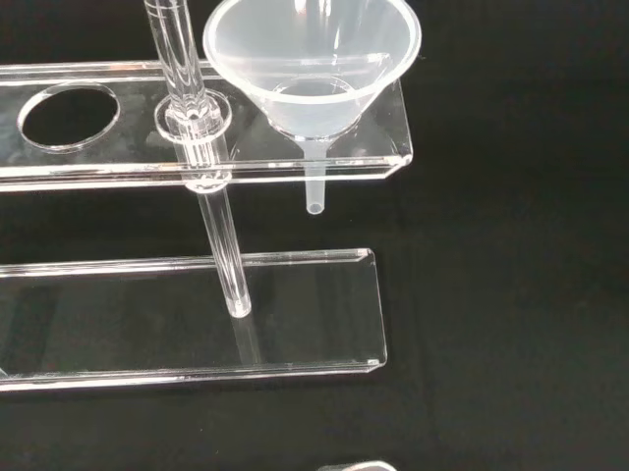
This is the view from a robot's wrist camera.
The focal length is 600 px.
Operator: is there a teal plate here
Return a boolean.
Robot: false
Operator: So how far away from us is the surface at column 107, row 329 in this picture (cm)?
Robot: roughly 41.8 centimetres
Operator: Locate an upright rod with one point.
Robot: column 201, row 147
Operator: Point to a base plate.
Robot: column 296, row 314
